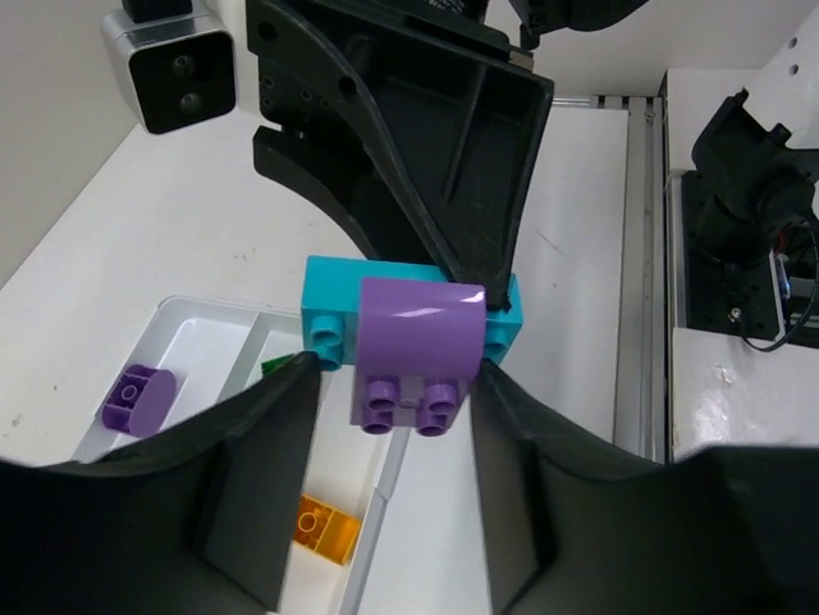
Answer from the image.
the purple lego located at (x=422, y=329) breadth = 1.2 inches
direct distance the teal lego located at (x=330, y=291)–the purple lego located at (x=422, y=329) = 1.3 inches
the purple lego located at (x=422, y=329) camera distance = 5.0 inches
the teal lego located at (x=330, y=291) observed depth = 5.6 inches
